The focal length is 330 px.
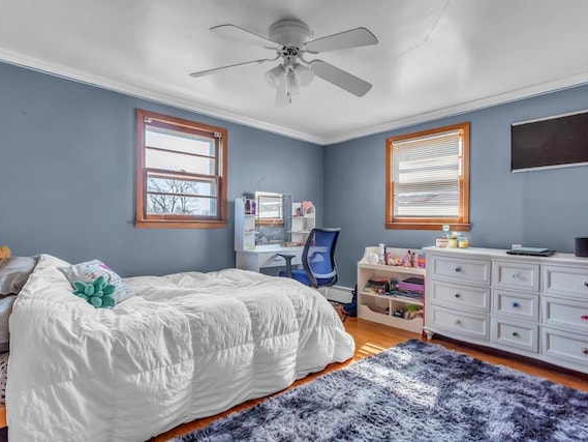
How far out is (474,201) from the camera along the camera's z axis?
3390mm

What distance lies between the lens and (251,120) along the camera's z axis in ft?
13.2

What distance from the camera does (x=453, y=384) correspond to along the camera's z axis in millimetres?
2223

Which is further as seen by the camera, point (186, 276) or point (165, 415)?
point (186, 276)

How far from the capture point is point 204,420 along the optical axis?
1865 mm

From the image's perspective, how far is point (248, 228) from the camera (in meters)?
3.79

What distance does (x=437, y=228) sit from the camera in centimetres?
366

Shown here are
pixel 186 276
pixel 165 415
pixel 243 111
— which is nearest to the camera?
pixel 165 415

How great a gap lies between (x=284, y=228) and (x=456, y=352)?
2.48 metres

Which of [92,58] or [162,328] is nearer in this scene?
[162,328]

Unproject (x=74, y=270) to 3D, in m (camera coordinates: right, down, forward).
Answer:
(-1.42, 0.32, 2.15)

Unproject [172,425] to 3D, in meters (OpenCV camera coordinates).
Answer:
(-0.64, 1.07, 1.74)

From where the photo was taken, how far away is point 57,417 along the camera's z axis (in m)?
1.38

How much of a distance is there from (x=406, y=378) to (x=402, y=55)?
92.0 inches

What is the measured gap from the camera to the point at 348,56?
2.45 metres

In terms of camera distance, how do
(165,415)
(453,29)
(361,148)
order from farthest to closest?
(361,148) > (453,29) > (165,415)

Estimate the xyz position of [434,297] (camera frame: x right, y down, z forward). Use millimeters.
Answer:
(1358, 738, 3144)

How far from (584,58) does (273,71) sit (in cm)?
233

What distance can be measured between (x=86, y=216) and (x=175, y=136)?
120 centimetres

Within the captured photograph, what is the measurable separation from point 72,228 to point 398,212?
342 cm

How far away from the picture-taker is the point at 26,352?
1.33m

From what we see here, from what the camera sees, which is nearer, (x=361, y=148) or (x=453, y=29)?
(x=453, y=29)

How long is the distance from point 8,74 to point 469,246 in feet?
14.3
